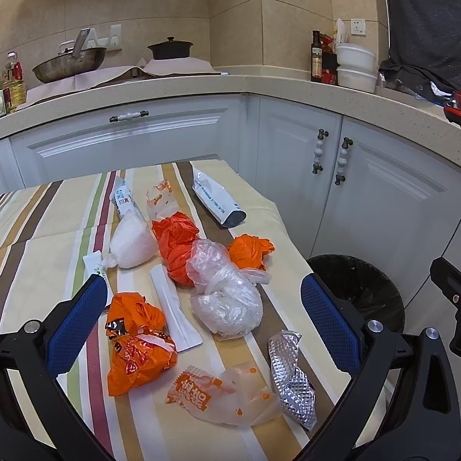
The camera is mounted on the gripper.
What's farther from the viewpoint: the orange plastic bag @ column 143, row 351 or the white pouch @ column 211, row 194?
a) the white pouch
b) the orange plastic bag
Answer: a
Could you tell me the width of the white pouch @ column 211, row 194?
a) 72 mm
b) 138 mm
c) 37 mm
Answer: c
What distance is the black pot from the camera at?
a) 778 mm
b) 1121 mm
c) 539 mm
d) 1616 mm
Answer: a
